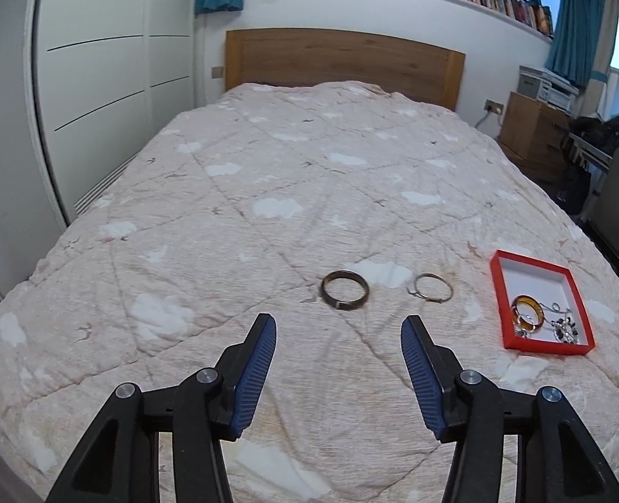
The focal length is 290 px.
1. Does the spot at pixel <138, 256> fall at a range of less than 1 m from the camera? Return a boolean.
True
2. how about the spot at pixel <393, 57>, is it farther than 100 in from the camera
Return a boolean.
False
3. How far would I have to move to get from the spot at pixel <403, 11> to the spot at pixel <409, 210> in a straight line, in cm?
They're about 160.6 cm apart.
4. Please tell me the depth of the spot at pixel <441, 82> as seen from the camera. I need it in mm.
Roughly 1517 mm from the viewpoint.
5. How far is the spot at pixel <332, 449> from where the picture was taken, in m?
I'd say 0.265 m.
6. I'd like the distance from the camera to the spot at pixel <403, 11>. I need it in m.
Around 1.289 m.
